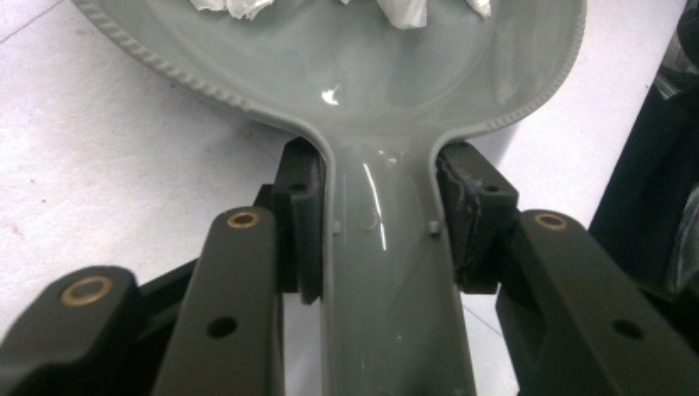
What's the range from the camera to the spot at pixel x=515, y=385?
=> Approx. 4.9 inches.
Report the depth value at the long handle seen at x=391, y=285.
=> Approx. 3.3 inches.
Please determine whether the spot at pixel x=66, y=105 is closer to the camera than the spot at pixel x=633, y=156. (Y/N)
=> Y.
Tell me which of the spot at pixel x=357, y=38 and the spot at pixel x=205, y=63 sits nearer to the lens.
=> The spot at pixel x=205, y=63.
Which one's nearer, the spot at pixel x=484, y=214 or the spot at pixel x=63, y=134?
=> The spot at pixel x=484, y=214.
